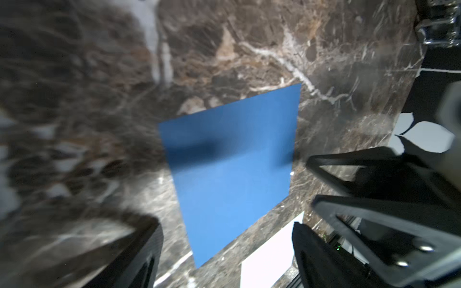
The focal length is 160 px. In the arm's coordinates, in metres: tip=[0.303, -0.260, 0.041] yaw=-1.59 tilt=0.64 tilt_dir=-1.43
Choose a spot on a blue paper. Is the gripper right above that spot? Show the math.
Blue paper: pixel (232, 169)
Where the gripper would land: (205, 204)
Offset right in the image ≈ 0.023 m
Offset up in the image ≈ 0.018 m
Image right, in the arm's axes = (cos(yaw), sin(yaw)) = (cos(-1.59), sin(-1.59)) = (-0.019, -1.000)
Image up, in the arm's axes = (-sin(yaw), cos(yaw)) = (1.000, -0.019)
Move = offset right · image right + offset up · image up = 0.023 · (-0.019, -1.000) + 0.018 · (1.000, -0.019) = (0.018, -0.023) m
Target = tip + move = (0.303, -0.260) + (0.018, -0.023) = (0.321, -0.283) m
Length of the move = √(0.018² + (-0.023)²) = 0.029 m
Lined up (within 0.02 m)? 0.029 ≥ 0.02, so no
